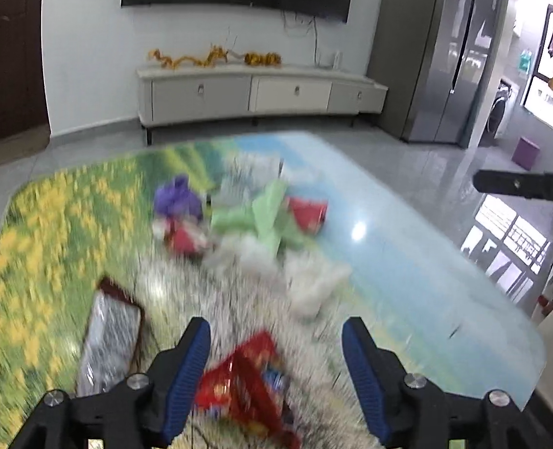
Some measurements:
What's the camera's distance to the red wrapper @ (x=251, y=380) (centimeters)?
15.7 centimeters
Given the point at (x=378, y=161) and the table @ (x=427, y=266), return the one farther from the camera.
the point at (x=378, y=161)
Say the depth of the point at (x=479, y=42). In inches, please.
71.3 inches
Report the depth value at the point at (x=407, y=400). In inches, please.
2.6 inches
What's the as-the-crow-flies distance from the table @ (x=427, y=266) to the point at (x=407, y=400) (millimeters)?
301 millimeters
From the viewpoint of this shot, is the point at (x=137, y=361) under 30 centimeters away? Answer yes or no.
yes
